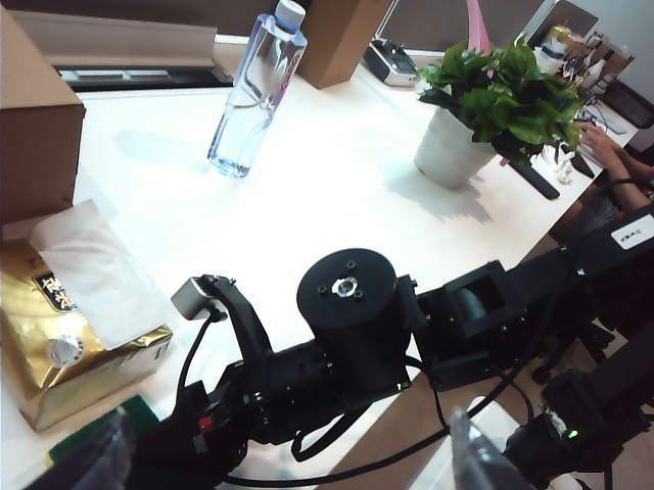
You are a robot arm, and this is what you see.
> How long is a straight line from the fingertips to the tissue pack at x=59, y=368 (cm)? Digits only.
29
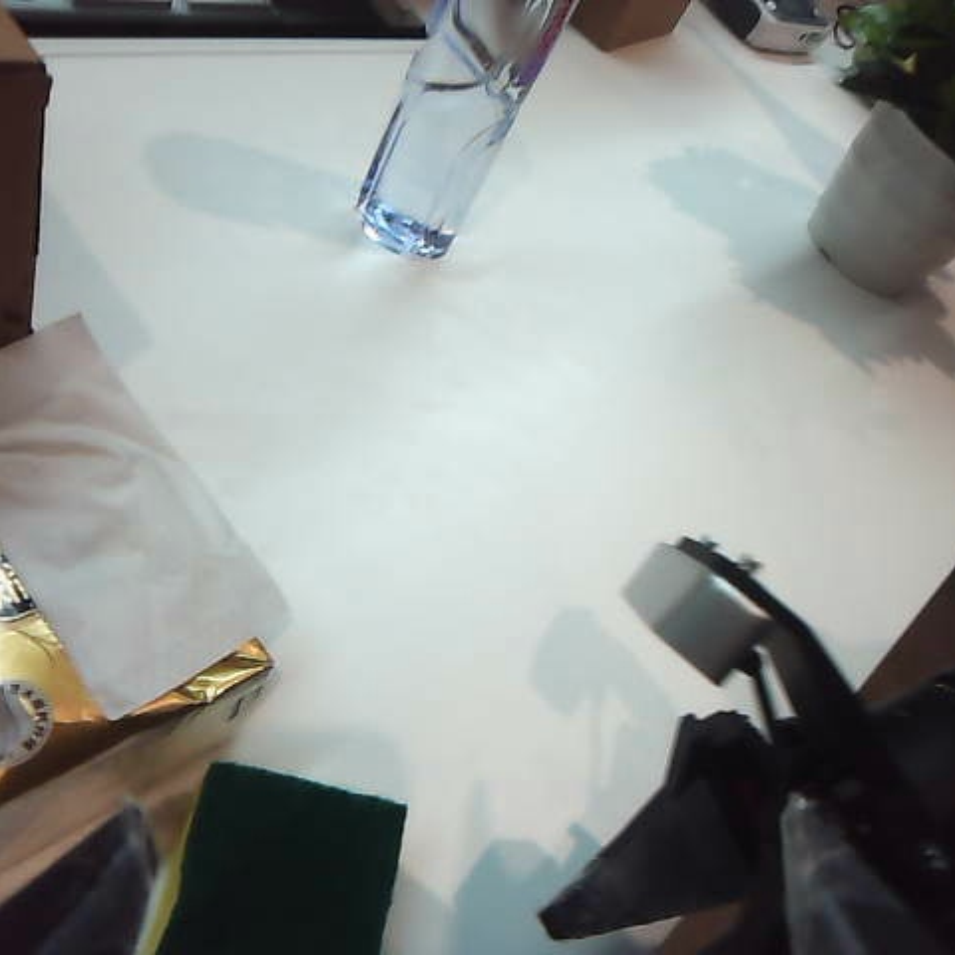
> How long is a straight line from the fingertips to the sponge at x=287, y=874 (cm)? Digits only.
22
